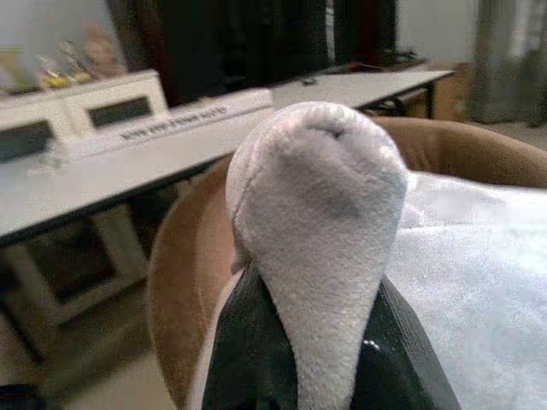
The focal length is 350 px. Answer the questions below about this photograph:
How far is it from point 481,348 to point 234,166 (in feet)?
0.272

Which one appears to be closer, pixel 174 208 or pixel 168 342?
pixel 168 342

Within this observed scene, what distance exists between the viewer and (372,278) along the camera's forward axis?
6.1cm

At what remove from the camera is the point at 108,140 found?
3.432 feet

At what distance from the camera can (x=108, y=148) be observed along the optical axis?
1.047 meters

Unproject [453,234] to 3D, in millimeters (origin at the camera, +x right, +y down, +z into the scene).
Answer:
(60, 9, 117)

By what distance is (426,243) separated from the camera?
0.373 ft

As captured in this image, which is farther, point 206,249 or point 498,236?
point 206,249

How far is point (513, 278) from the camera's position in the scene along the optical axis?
0.345 feet

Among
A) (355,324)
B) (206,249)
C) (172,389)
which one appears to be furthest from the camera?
(206,249)

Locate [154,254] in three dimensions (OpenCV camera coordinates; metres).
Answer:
(-0.207, 0.082, 0.601)

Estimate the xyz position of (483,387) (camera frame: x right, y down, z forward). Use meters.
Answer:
(0.055, 0.047, 0.092)

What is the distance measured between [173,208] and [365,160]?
2.103 feet

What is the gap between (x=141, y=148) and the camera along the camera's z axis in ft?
3.285

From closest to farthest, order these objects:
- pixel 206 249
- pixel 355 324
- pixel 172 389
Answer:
pixel 355 324 → pixel 172 389 → pixel 206 249

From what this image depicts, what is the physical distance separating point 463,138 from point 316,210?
0.876 m

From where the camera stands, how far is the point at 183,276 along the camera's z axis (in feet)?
1.820

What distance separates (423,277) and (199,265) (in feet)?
1.646

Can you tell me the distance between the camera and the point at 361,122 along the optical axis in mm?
61

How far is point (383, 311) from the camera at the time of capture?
0.211 feet

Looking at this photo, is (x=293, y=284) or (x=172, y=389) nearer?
(x=293, y=284)
